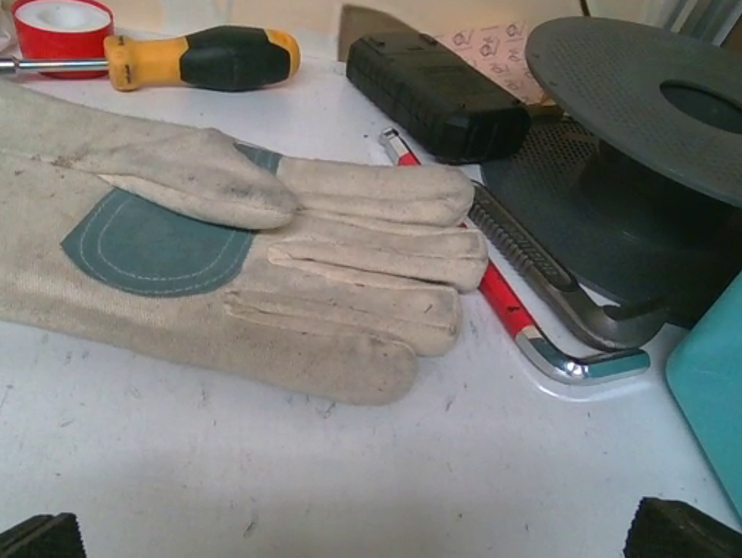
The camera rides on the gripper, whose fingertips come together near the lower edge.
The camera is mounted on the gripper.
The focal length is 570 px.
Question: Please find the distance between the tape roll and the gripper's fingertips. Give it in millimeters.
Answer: 330

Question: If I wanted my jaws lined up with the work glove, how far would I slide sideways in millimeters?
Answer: 65 left

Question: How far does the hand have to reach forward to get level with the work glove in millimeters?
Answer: 147

